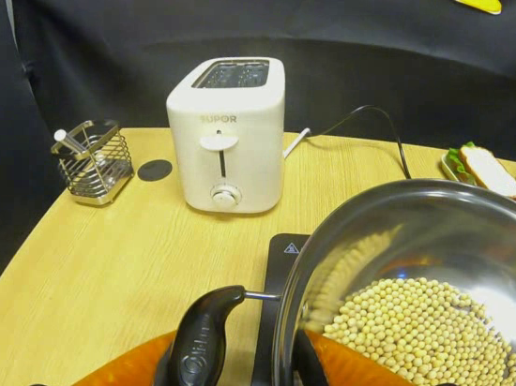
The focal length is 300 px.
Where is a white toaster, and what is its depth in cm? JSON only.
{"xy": [227, 97], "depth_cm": 25.7}
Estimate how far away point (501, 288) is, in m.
0.186
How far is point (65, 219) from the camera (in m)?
0.340
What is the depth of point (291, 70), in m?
0.491
